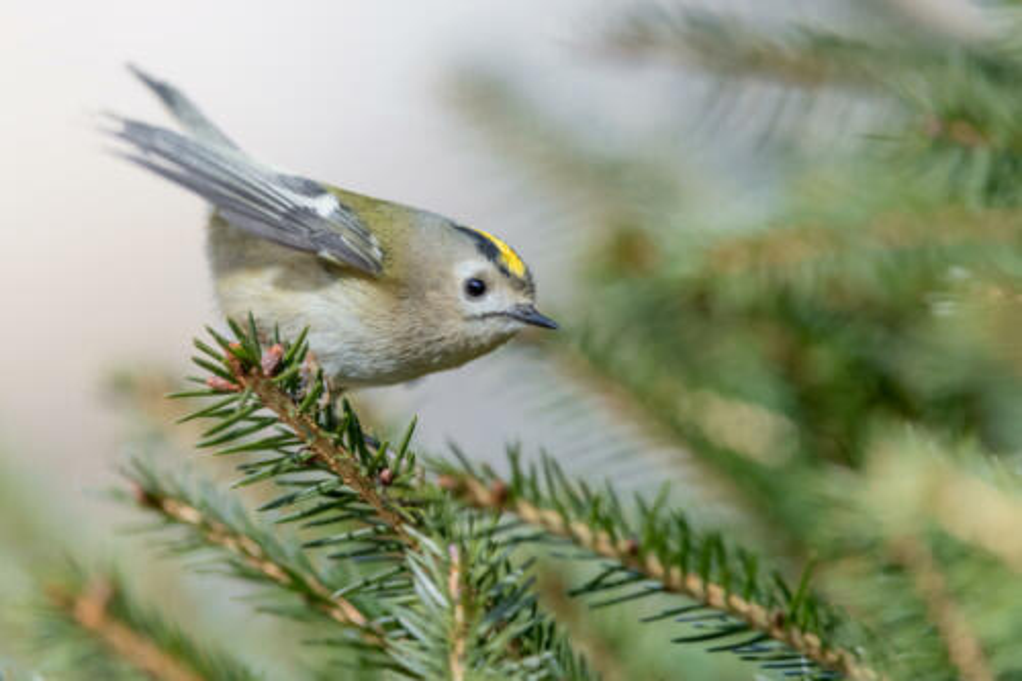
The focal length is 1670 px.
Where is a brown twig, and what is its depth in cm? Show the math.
Pixel: (260, 561)
Edge pixels: (137, 489), (381, 634)
Apparent size = √((381 - 137)² + (634 - 489)²) = 284 px
True size ≈ 4.1 cm
Distance = focal length · true size / apparent size = 1670 · 4.1 / 284 = 24.1 cm
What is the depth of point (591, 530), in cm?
23.2
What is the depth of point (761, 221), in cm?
29.3
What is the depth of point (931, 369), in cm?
27.4
